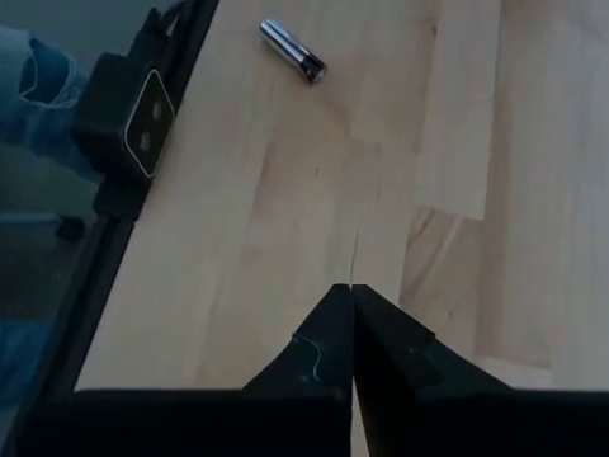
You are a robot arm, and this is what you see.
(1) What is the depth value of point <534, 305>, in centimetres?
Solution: Depth: 23.5 centimetres.
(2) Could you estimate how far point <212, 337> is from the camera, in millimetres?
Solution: Estimated at 206 millimetres.
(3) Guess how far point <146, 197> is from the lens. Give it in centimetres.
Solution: Point <146, 197> sits about 22.1 centimetres away.
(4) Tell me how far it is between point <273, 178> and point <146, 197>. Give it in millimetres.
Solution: Somewhere around 70 millimetres.
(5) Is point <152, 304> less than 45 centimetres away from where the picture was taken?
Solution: yes
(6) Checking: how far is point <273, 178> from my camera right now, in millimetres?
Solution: Close to 236 millimetres.
